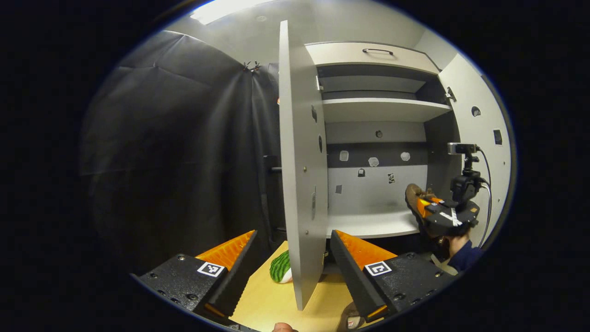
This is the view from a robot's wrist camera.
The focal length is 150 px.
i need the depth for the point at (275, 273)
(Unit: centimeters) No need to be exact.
43 cm
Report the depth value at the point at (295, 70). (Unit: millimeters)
163 mm
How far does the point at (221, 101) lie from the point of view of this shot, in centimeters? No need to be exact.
55 cm
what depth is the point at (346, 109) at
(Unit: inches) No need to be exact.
17 in
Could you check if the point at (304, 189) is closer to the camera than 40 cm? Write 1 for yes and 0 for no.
1
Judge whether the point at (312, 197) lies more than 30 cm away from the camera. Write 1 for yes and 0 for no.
0
